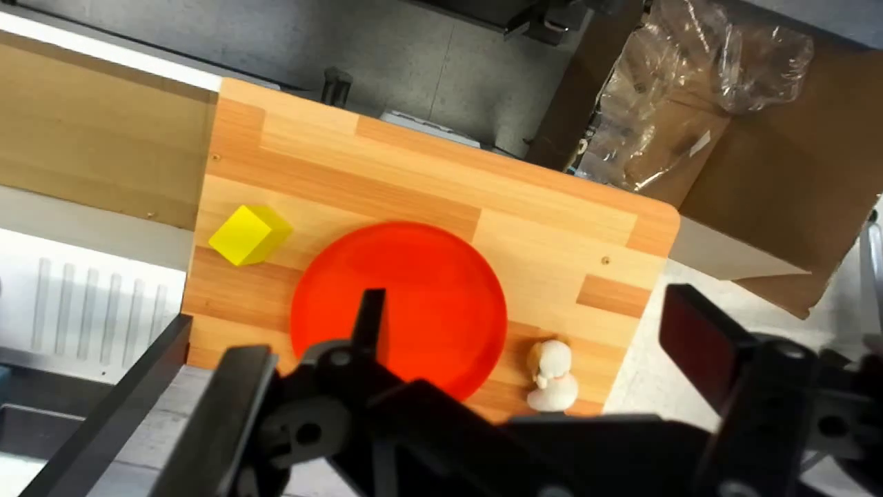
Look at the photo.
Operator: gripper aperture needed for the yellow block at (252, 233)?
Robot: 2.0in.
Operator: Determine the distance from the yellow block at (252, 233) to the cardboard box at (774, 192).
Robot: 31.6in.
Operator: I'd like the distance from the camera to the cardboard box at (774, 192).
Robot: 31.8in.
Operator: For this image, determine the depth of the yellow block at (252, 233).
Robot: 14.9in.
